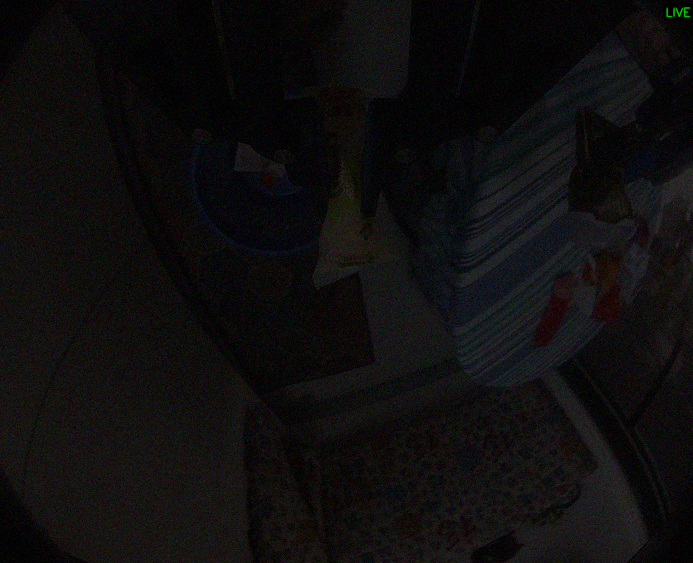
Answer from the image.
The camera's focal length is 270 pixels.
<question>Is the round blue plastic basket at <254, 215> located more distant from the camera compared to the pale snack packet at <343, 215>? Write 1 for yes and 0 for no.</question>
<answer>1</answer>
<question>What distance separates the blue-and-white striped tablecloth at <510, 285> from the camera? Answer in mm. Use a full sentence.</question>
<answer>From where the picture was taken, the blue-and-white striped tablecloth at <510, 285> is about 262 millimeters away.</answer>
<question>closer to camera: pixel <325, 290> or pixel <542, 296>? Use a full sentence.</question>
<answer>In the comparison between pixel <325, 290> and pixel <542, 296>, the closer to the camera is pixel <542, 296>.</answer>
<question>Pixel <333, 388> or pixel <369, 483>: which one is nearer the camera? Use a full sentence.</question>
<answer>Of pixel <333, 388> and pixel <369, 483>, the camera is closer to pixel <369, 483>.</answer>
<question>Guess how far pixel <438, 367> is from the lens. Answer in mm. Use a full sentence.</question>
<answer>The estimated depth of pixel <438, 367> from the camera is 1065 millimeters.</answer>
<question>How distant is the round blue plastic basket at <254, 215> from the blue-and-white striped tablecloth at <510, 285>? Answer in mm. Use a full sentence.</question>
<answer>Measured in 3D, the distance from the blue-and-white striped tablecloth at <510, 285> to the round blue plastic basket at <254, 215> is 440 millimeters.</answer>
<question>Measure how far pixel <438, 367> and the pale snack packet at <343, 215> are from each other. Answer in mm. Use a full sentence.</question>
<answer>The vector from pixel <438, 367> to the pale snack packet at <343, 215> has a length of 1113 millimeters.</answer>
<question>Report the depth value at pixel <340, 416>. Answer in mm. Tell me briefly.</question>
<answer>The depth at pixel <340, 416> is 976 millimeters.</answer>
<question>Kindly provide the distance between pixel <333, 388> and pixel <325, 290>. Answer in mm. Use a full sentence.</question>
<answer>In the real scene, pixel <333, 388> and pixel <325, 290> are separated by 501 millimeters, point to point.</answer>
